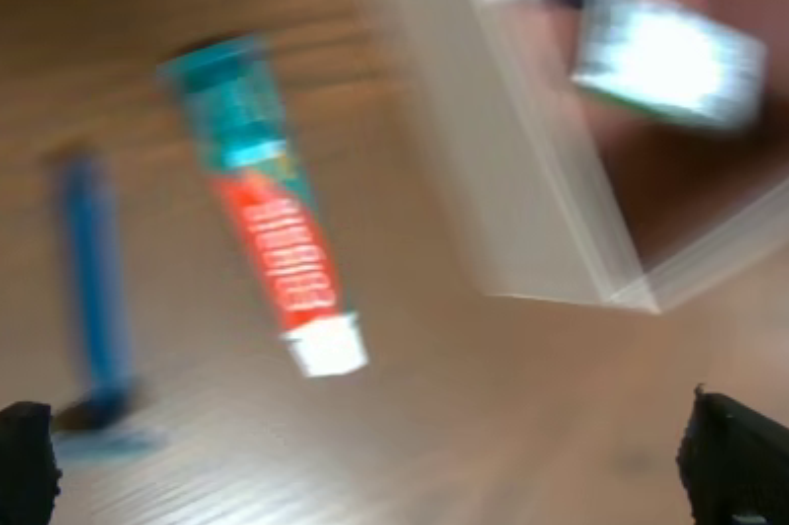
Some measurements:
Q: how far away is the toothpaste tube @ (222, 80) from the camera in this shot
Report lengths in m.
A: About 0.271 m.
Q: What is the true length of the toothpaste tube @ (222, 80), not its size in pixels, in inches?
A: About 5.8 in.
